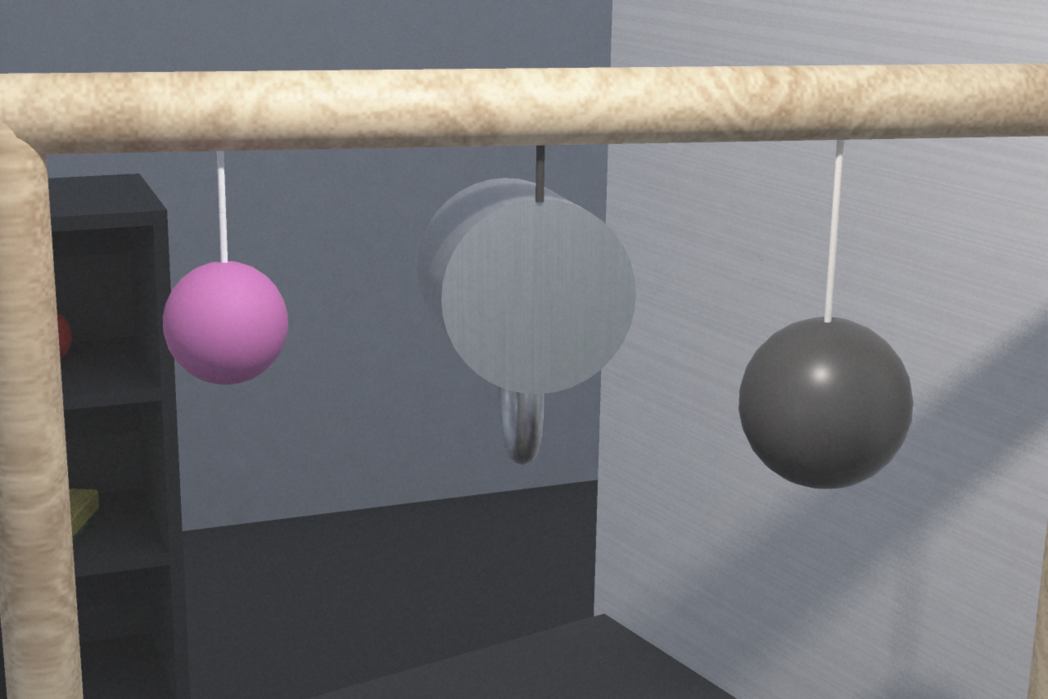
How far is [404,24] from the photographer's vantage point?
127.10 inches

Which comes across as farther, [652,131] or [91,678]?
[91,678]

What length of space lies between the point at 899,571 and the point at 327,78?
48.5 cm

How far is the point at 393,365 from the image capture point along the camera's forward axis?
3420 millimetres

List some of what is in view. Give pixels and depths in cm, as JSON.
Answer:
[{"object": "ball", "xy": [225, 322], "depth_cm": 57.0}]

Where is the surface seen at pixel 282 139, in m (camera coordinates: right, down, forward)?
(-0.080, -0.070, 0.567)

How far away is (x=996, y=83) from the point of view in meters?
0.607

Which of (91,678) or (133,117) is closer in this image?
(133,117)

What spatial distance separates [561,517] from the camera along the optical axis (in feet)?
11.345

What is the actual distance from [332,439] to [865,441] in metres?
2.853

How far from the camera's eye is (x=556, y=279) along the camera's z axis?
1.988 feet

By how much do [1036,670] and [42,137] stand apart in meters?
0.440

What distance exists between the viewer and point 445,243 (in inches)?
24.36

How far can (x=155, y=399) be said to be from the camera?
179.8 cm

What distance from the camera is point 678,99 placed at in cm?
58.5

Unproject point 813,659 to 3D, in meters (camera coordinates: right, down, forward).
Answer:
(0.167, 0.179, 0.985)

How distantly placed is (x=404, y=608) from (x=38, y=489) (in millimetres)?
2499

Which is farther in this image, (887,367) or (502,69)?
(887,367)
